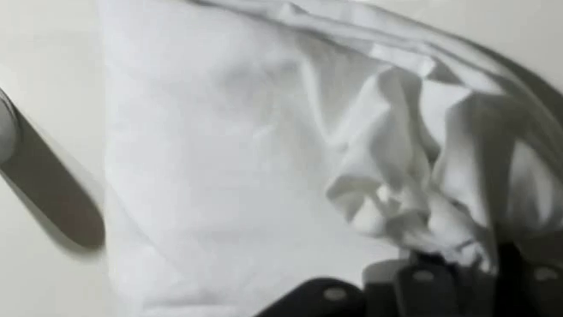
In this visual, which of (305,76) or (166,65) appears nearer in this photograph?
(305,76)

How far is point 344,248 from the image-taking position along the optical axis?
17.1 cm

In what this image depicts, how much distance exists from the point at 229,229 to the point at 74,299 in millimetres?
162

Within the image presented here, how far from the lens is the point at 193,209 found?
0.20 meters

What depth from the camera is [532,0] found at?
0.514ft

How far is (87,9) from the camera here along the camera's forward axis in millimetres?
239

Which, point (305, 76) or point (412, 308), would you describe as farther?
point (305, 76)

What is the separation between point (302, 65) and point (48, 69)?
139 mm

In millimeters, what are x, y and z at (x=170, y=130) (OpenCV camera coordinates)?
(-33, -8, 195)

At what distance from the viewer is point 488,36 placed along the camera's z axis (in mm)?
166

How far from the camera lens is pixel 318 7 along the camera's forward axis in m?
0.17

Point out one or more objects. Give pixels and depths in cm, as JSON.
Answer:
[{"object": "towel", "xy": [207, 134], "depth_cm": 18.6}]

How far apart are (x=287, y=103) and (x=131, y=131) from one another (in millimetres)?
60

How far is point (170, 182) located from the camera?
0.20 m

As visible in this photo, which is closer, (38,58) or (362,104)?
(362,104)

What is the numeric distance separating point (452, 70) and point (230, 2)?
69 millimetres

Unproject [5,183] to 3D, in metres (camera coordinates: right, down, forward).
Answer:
(-0.129, 0.012, 0.308)

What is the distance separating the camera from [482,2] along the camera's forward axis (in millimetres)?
164
